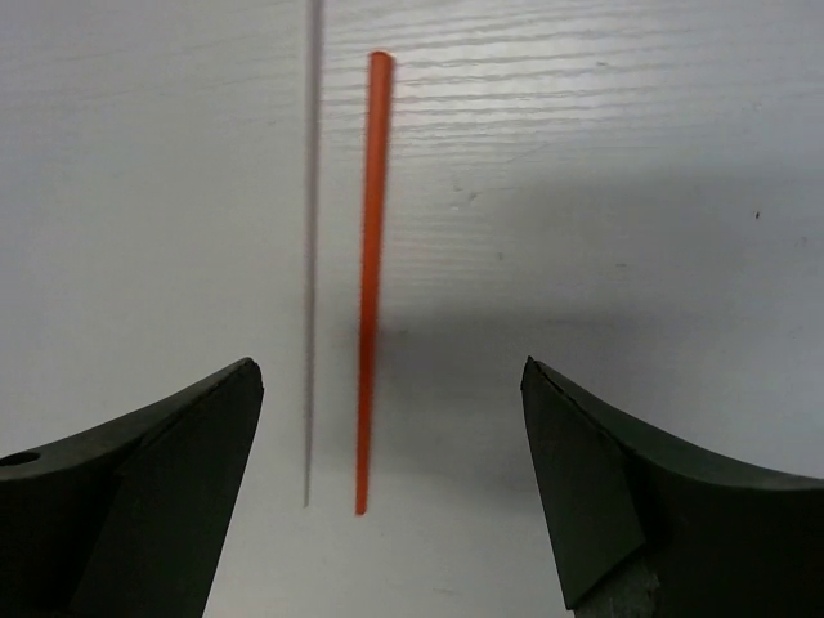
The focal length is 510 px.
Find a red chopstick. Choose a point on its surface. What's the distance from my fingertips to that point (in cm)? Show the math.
Where the fingertips would meet: pixel (390, 372), depth ≈ 14.9 cm
Red chopstick: pixel (381, 63), depth ≈ 16.9 cm
Ahead = object depth - fingertip depth = 16.9 - 14.9 = 2.0 cm
Right of the fingertips ≈ -0.4 cm
Down from the fingertips ≈ -10.2 cm
Straight-line distance = √(ahead² + right² + down²) = √(2.0² + (-0.4)² + (-10.2)²) = 10.4 cm
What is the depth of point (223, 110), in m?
0.19
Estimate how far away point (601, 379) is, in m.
0.19
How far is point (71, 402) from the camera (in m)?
0.25
